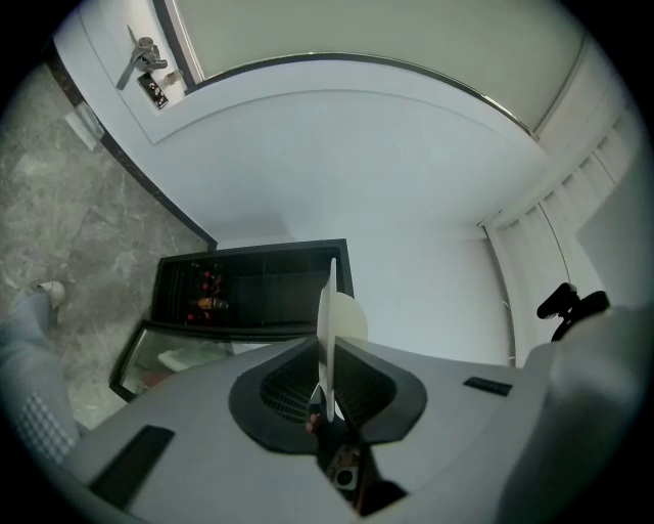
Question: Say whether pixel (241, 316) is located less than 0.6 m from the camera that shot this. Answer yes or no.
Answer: no

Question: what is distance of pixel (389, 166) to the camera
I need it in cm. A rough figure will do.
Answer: 63

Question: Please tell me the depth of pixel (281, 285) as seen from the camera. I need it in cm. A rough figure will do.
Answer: 86

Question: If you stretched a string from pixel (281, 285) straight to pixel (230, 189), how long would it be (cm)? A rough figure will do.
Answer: 57

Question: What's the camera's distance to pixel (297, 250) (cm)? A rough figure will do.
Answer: 62

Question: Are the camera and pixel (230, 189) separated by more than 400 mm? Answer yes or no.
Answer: yes

